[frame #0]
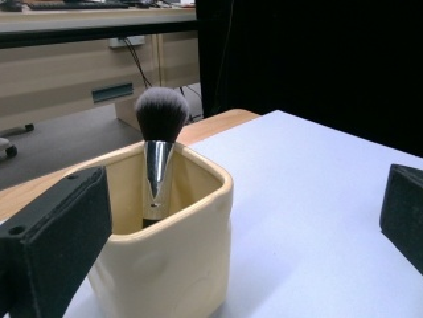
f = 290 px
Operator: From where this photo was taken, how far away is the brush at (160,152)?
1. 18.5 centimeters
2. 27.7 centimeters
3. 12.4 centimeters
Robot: 1. 18.5 centimeters
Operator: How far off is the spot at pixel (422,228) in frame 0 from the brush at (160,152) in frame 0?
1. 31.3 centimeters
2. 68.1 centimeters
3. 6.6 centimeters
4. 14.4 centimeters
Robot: 4. 14.4 centimeters
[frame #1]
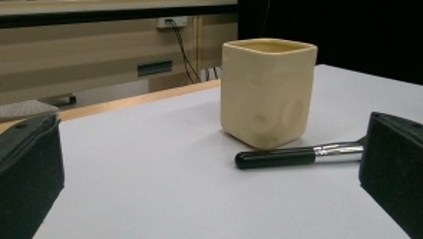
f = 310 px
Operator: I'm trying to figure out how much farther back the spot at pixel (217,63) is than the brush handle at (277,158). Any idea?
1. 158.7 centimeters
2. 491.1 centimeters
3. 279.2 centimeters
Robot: 1. 158.7 centimeters
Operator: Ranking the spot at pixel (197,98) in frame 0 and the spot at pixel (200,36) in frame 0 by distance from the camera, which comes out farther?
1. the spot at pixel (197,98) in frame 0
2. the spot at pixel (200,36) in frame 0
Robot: 1. the spot at pixel (197,98) in frame 0
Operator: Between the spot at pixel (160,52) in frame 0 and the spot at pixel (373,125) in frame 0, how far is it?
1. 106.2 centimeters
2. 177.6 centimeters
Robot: 1. 106.2 centimeters
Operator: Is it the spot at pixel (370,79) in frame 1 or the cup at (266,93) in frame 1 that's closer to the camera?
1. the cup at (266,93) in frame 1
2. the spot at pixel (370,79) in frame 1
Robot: 1. the cup at (266,93) in frame 1
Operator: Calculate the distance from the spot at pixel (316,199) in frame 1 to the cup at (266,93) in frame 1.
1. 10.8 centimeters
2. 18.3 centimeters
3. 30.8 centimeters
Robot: 1. 10.8 centimeters
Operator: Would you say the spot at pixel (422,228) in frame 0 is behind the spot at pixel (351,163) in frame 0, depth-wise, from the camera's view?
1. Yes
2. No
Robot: 2. No
